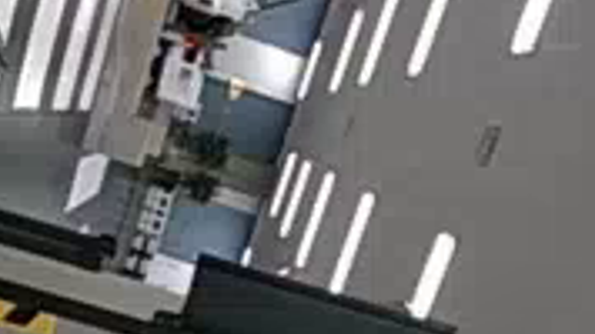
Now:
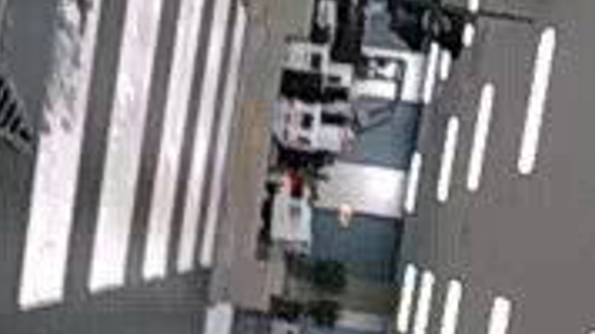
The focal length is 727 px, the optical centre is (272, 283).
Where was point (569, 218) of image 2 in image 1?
[443, 125]
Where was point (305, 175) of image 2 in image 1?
[203, 40]
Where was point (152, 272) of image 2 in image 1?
[24, 101]
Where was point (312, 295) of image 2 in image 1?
[191, 166]
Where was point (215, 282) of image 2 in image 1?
[92, 129]
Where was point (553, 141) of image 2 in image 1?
[443, 48]
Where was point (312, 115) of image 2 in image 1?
out of view
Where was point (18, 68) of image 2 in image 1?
out of view
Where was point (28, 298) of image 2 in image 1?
out of view
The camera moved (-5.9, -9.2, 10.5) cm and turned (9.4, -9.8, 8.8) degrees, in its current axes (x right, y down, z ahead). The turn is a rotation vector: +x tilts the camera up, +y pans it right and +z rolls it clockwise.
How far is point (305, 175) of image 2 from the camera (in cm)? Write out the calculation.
In image 1: (203, 40)
Lens distortion: small
Without the rotation = (203, 40) rotated by (-9.4, 9.8, -8.8) degrees = (302, 171)
Parallax in y = 171 - 175 = -4 px, too small to triangulate
Depth ≈ 942.9 cm
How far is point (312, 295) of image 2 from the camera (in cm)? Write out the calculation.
In image 1: (191, 166)
Lens distortion: small
Without the rotation = (191, 166) rotated by (-9.4, 9.8, -8.8) degrees = (308, 290)
Parallax in y = 290 - 295 = -5 px, too small to triangulate
Depth ≈ 1181.8 cm
